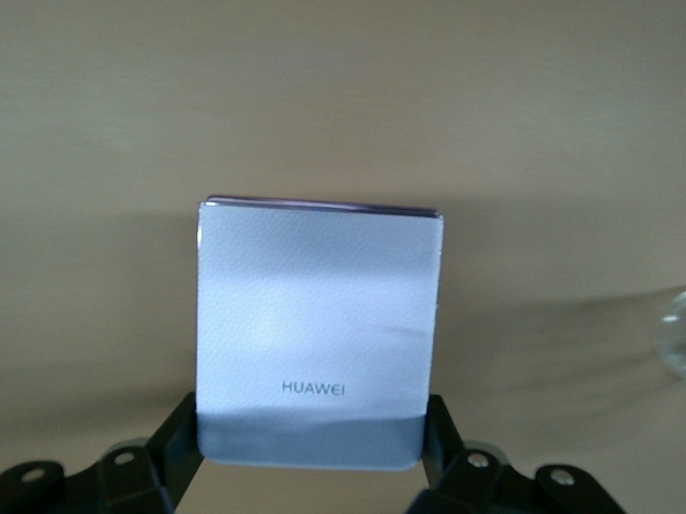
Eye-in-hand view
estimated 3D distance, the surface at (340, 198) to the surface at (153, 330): 11.2 centimeters
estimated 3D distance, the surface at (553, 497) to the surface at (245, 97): 18.4 centimeters
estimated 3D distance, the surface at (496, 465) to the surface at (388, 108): 15.8 centimeters
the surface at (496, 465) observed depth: 10.6 centimeters
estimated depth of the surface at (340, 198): 20.5 centimeters
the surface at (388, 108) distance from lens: 20.0 centimeters
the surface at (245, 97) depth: 18.8 centimeters
